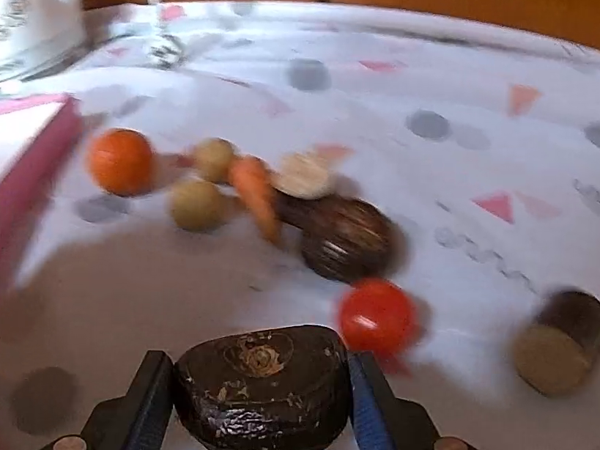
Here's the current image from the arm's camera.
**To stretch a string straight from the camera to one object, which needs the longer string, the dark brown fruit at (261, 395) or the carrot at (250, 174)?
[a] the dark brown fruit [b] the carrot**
[b] the carrot

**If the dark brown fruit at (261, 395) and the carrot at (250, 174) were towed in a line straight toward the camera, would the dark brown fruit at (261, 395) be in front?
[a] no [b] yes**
[b] yes

